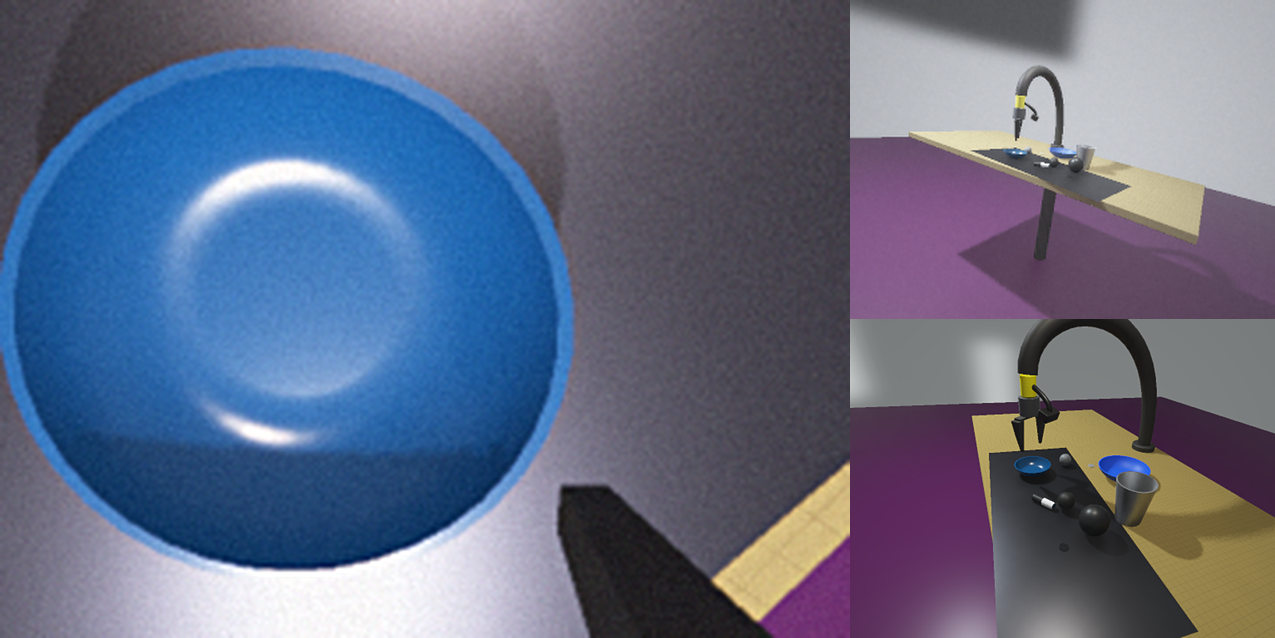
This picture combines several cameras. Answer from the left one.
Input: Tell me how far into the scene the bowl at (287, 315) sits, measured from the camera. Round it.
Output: 0.19 m
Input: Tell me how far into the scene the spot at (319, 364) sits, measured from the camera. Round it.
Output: 0.20 m
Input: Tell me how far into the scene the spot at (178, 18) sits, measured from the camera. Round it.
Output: 0.17 m
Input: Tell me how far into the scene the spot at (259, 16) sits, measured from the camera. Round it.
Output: 0.17 m
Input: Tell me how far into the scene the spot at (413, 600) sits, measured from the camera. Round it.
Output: 0.23 m
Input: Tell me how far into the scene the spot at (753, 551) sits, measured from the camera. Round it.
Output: 0.23 m
